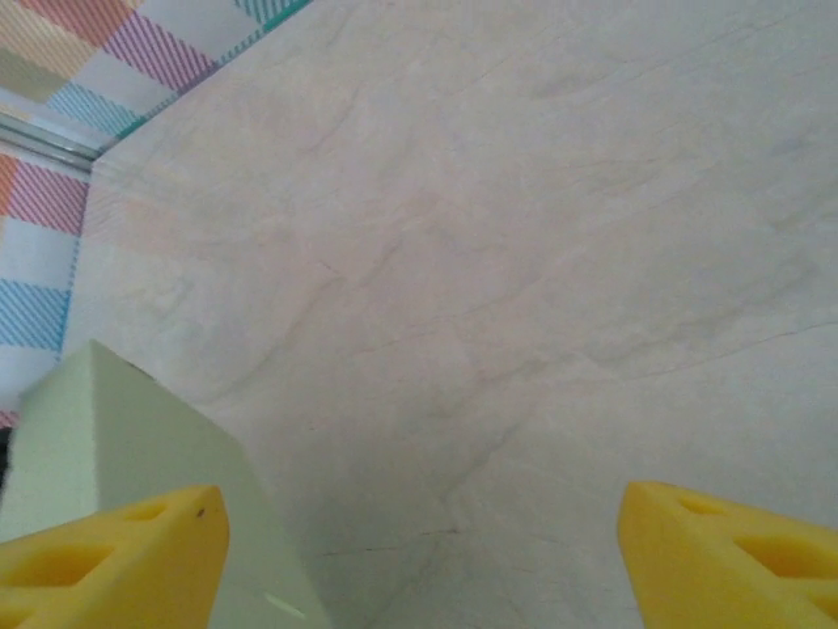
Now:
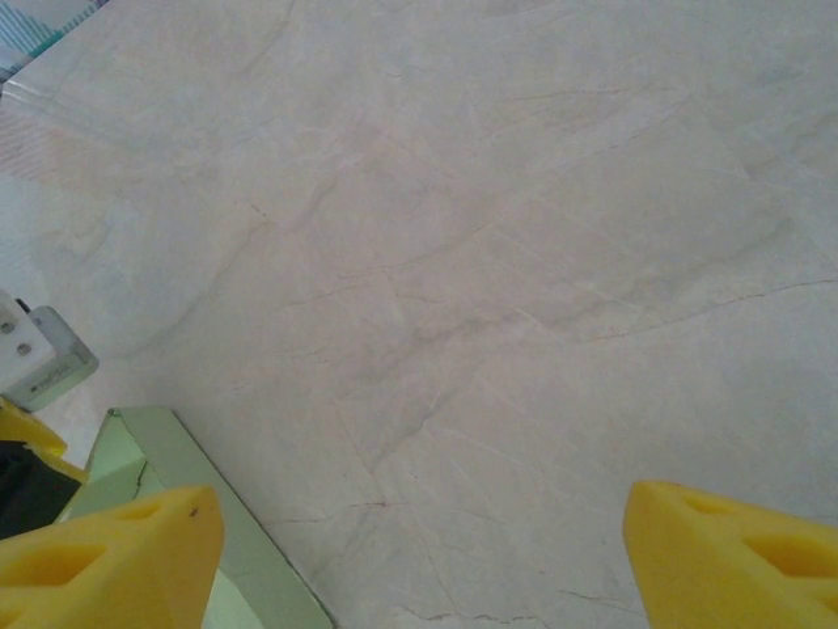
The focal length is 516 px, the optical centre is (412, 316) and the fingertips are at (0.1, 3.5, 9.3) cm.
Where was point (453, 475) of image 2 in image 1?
[520, 502]
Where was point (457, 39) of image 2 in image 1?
[507, 118]
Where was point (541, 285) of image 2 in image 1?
[593, 328]
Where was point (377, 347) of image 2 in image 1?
[445, 387]
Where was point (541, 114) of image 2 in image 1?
[585, 181]
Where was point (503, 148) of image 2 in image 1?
[552, 210]
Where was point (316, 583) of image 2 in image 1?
[392, 609]
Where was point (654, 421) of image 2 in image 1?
[704, 448]
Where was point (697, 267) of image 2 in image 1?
[734, 310]
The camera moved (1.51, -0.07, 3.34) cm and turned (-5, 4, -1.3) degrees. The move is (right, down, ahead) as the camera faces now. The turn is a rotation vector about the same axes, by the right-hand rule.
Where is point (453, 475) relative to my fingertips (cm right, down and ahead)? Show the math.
In image 1: (520, 502)
Lens distortion: small
With the camera's turn undone = (520, 502) rotated by (5, -4, 1.3) degrees = (477, 453)
Disparity in x = 477 − 453 = 24 px
Pixels from centre = 477 − 412 = 65 px
Depth = (focal length × move right − pixels from centre × move ahead) ÷ disparity = (516 × 1.51 − 65 × 3.34) ÷ 24 = (779.16 − 217.1) ÷ 24 = 562.06 ÷ 24 = 23.4 cm
Right of the camera = (x − centre x) × depth ÷ focal length = (453 − 412) × 23.4 ÷ 516 = 1.9 cm
Down from the camera = (y − centre y) × depth ÷ focal length = (475 − 316) × 23.4 ÷ 516 = 7.2 cm
Offset = (right, down, depth) − fingertips = (1.9, 7.2, 23.4) − (0.1, 3.5, 9.3) = (1.8, 3.7, 14.1) cm
Between the fingers? no
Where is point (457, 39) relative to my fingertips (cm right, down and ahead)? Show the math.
In image 1: (507, 118)
Lens distortion: small
With the camera's turn undone = (507, 118) rotated by (5, -4, 1.3) degrees = (478, 69)
Disparity in y = 69 − 39 = 30 px
Pixels from centre = 69 − 316 = -247 px
Depth = (focal length × move down − pixels from centre × move ahead) ÷ disparity = (516 × (-0.07) − (-247) × 3.34) ÷ 30 = (-36.12 − (-824.98)) ÷ 30 = 788.86 ÷ 30 = 26.3 cm
Right of the camera = (x − centre x) × depth ÷ focal length = (457 − 412) × 26.3 ÷ 516 = 2.3 cm
Down from the camera = (y − centre y) × depth ÷ focal length = (39 − 316) × 26.3 ÷ 516 = -14.1 cm
Offset = (right, down, depth) − fingertips = (2.3, -14.1, 26.3) − (0.1, 3.5, 9.3) = (2.2, -17.6, 17.0) cm
Between the fingers? no
